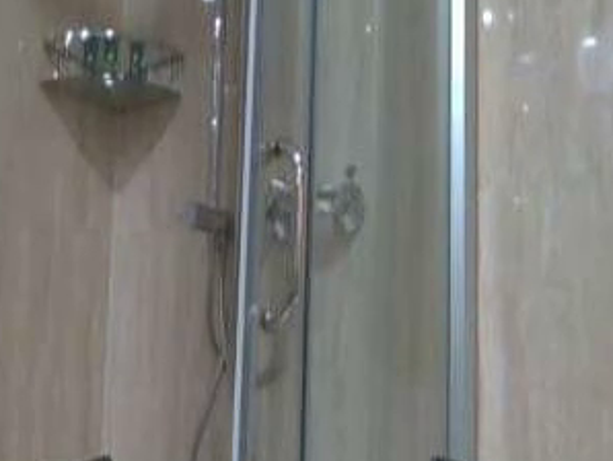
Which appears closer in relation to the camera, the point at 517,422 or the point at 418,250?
the point at 517,422

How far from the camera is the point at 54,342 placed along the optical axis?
4.384 ft

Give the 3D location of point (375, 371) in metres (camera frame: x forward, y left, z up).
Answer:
(1.084, -0.107, -0.170)

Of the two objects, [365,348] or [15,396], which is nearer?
[365,348]

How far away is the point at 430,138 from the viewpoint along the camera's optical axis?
1.066m

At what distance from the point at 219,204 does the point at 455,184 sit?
0.477 meters

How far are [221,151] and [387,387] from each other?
1.604ft

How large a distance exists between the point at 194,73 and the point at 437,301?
2.115ft

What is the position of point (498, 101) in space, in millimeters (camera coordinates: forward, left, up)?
(1031, -282, 143)

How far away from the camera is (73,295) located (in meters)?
1.382

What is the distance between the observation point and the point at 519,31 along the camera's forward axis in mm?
1029

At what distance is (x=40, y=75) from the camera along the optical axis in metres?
1.350

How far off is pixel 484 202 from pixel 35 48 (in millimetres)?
921

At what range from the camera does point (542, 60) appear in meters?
1.005

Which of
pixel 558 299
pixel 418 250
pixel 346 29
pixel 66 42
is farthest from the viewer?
pixel 66 42

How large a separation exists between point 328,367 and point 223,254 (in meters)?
0.285

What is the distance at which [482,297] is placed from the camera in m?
1.011

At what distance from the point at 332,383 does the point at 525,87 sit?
45.8 cm

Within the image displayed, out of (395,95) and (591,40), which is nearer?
(591,40)

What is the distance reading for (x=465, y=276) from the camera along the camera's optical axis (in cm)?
99.7

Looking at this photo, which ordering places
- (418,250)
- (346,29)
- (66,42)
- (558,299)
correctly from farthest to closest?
(66,42), (346,29), (418,250), (558,299)

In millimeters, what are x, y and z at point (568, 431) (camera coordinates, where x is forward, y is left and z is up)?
(919, -345, -201)

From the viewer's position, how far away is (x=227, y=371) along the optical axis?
1259mm
